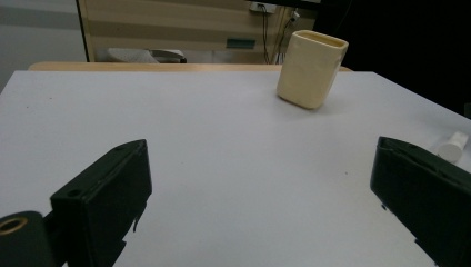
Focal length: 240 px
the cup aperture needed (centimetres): 8.6
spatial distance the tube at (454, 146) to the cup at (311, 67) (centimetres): 24.1
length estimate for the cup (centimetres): 13.2
